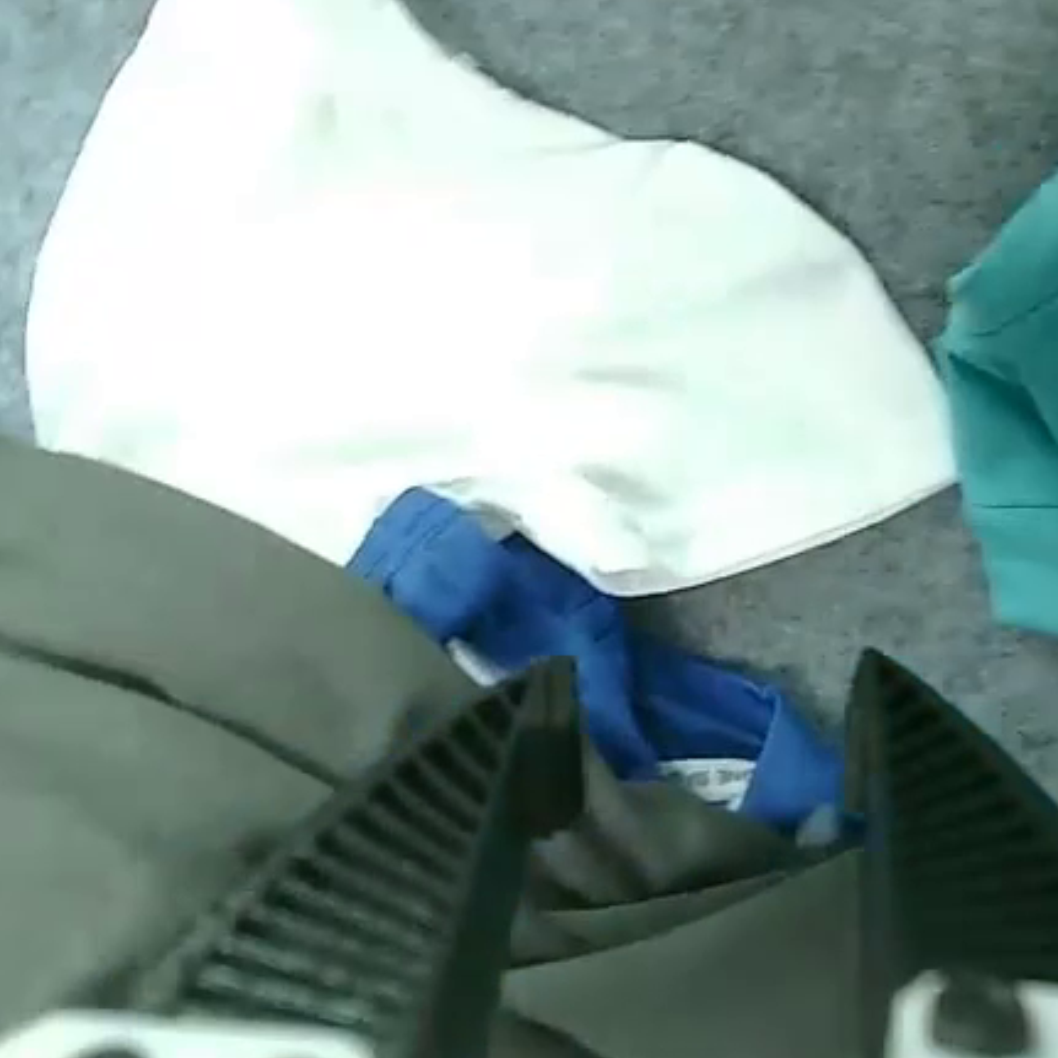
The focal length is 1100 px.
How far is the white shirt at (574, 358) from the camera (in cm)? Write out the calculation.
Physical span ≈ 20.7 cm
Edges: (79, 157), (921, 499)
Span in the image = sqrt((921 - 79)^2 + (499 - 157)^2) = 909 px
Distance = focal length * physical span / span in the image = 1100 * 20.7 / 909 = 25.0 cm
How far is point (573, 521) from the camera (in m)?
0.228
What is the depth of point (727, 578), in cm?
26.5
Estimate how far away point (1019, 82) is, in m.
0.253
